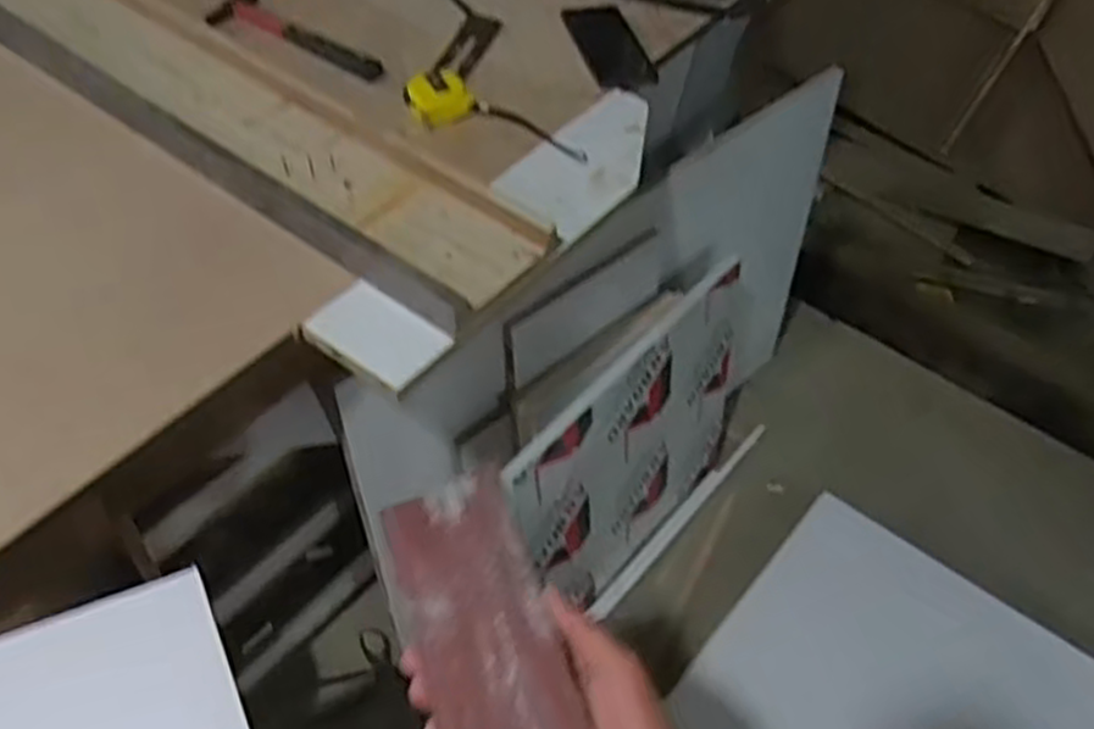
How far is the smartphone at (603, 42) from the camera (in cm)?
118.0
